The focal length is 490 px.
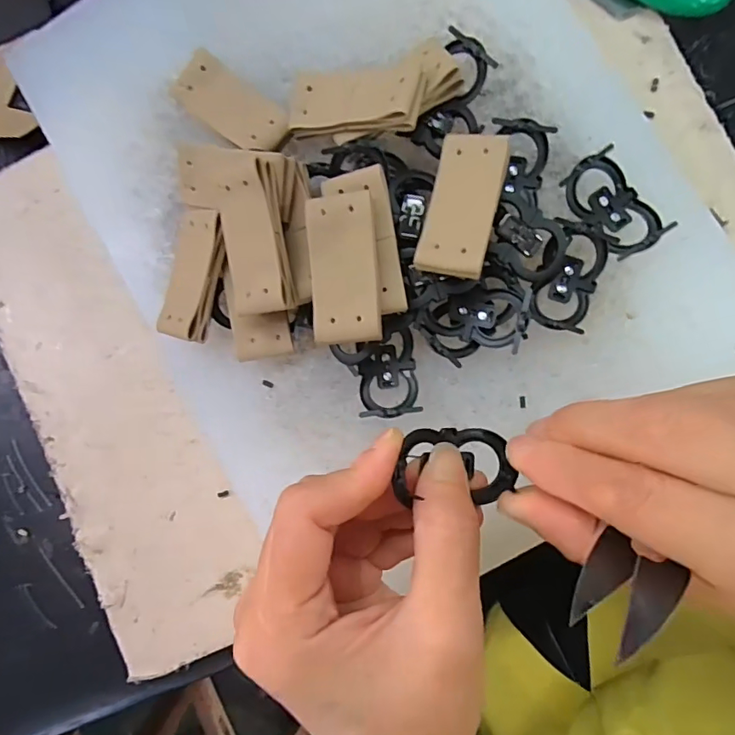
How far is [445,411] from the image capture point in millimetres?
227

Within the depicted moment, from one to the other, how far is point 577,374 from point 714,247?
0.08 meters

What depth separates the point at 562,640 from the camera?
30.8 centimetres

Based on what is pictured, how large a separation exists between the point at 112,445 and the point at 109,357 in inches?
1.93

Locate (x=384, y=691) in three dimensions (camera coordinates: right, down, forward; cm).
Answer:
(0.5, 9.0, 13.5)

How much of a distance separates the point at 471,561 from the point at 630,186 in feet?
0.60

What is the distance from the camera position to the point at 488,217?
0.664 ft

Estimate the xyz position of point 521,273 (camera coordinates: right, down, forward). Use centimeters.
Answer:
(6.9, -4.2, 21.8)

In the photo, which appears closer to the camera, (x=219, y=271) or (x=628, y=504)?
(x=628, y=504)

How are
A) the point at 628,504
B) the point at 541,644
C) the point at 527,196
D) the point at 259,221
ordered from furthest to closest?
the point at 541,644 → the point at 527,196 → the point at 259,221 → the point at 628,504

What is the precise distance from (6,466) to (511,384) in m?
0.30

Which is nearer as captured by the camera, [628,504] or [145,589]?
[628,504]

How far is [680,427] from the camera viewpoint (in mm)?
125

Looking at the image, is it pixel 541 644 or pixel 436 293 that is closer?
pixel 436 293

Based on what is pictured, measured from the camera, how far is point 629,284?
22.0cm

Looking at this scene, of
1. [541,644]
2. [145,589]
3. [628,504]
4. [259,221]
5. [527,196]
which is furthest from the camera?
[541,644]

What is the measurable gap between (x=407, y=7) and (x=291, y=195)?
0.389ft

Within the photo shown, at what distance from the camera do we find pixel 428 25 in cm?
23.9

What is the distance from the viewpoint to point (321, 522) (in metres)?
0.14

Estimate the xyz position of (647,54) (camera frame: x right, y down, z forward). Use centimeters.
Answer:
(14.1, -15.8, 24.5)

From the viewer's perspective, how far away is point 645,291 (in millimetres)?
220

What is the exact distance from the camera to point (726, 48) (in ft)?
0.87

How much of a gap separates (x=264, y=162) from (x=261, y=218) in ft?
0.07
